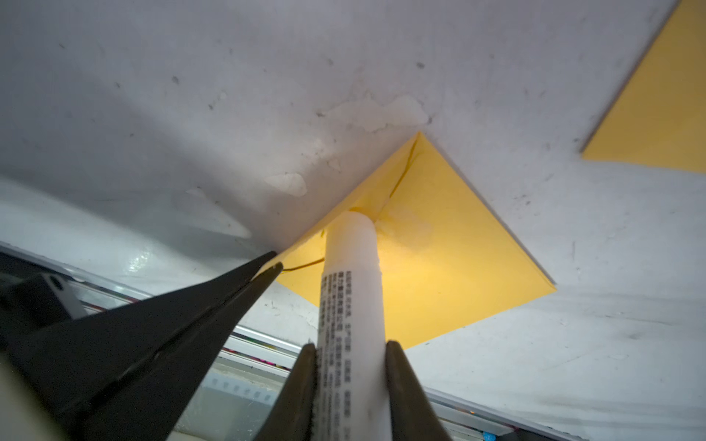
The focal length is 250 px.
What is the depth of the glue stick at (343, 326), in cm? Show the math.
Actual size ≈ 2.3 cm
Opposite edges: (318, 326), (384, 326)
Size in the image = 384 - 318 = 66 px
Depth = focal length * actual size / size in the image = 250 * 2.3 / 66 = 8.7 cm
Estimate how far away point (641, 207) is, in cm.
9.7
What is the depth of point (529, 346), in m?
0.16
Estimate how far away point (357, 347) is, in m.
0.08
